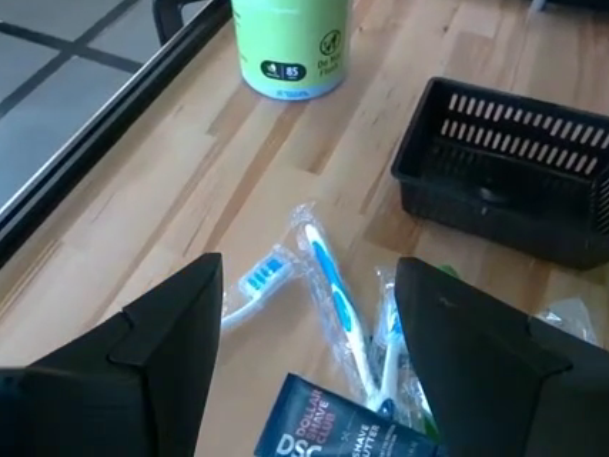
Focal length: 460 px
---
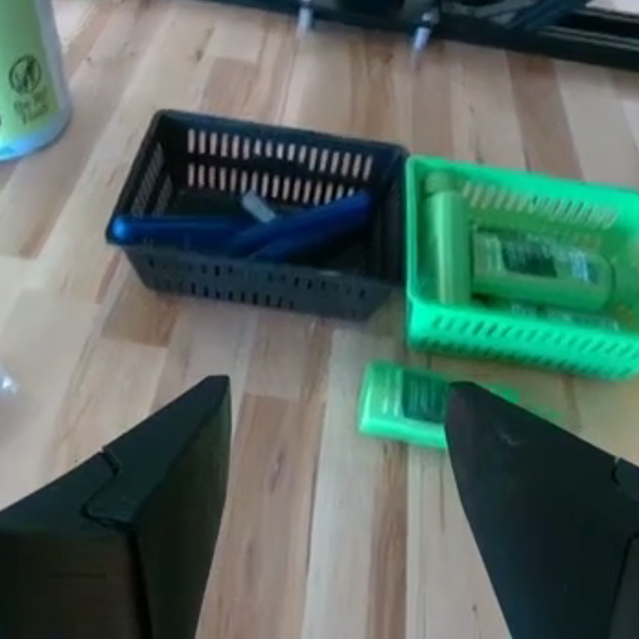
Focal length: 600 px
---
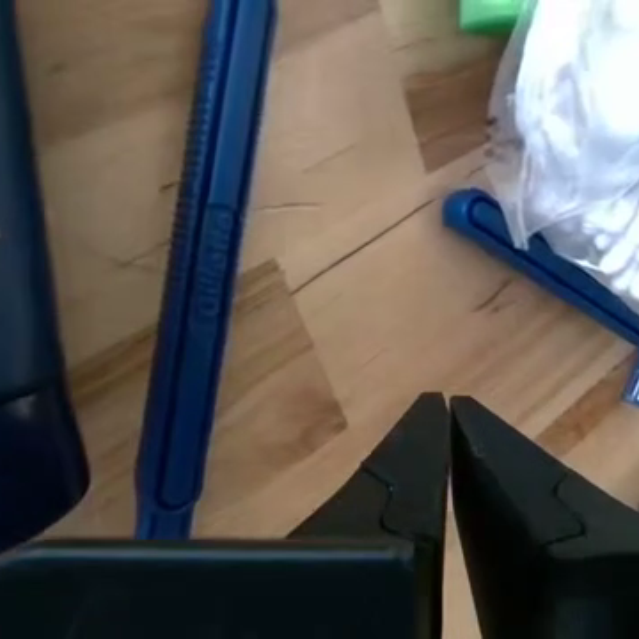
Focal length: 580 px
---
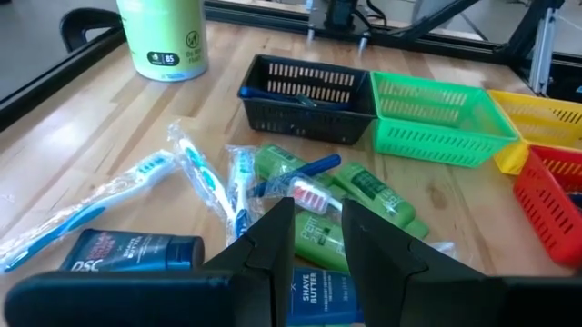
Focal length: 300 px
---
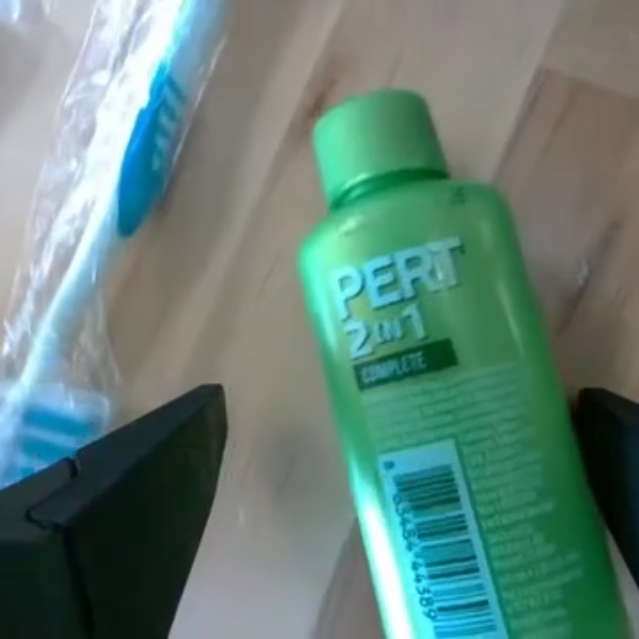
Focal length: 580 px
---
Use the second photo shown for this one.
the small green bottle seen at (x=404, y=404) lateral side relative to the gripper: Right
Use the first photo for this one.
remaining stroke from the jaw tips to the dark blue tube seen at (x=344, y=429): 0.08 m
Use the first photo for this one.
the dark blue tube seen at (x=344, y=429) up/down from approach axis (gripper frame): Down by 0.13 m
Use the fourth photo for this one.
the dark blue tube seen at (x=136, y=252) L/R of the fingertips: Left
